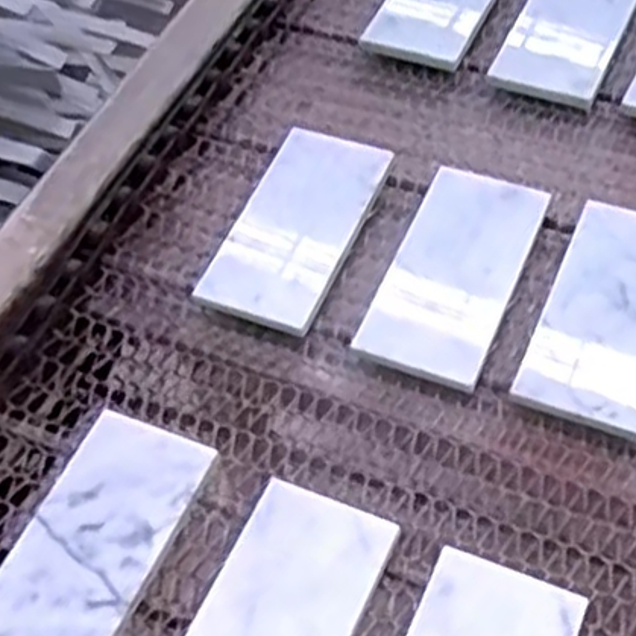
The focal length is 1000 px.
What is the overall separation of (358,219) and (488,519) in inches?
8.87

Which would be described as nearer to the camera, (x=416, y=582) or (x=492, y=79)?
(x=416, y=582)

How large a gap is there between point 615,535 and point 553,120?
1.061 ft

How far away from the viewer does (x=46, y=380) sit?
0.628m

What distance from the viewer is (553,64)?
0.734 metres

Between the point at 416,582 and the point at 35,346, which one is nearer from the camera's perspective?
the point at 416,582

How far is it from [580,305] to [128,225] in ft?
1.019

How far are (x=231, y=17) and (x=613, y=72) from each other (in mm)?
311

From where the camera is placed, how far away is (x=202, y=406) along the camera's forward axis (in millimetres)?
607

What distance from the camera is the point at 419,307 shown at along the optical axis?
2.039 ft

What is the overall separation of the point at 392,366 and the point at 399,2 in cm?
34.9

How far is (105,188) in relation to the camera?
0.722 meters

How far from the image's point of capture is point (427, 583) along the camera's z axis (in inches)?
20.30

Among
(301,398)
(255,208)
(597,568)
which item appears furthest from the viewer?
(255,208)

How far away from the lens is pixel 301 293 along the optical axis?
2.090ft

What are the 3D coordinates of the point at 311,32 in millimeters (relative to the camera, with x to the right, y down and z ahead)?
(-5, -233, 821)

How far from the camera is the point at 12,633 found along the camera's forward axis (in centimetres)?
51.4

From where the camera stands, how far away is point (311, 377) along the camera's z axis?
616 mm

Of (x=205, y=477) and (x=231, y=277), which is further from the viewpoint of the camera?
(x=231, y=277)

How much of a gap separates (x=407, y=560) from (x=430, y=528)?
0.89 inches

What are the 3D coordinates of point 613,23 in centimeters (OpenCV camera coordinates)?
(22.7, -22.6, 76.5)

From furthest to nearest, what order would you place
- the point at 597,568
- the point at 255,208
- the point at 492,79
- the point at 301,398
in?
the point at 492,79
the point at 255,208
the point at 301,398
the point at 597,568

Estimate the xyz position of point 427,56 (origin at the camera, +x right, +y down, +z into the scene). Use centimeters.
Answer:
(8.5, -20.2, 77.5)
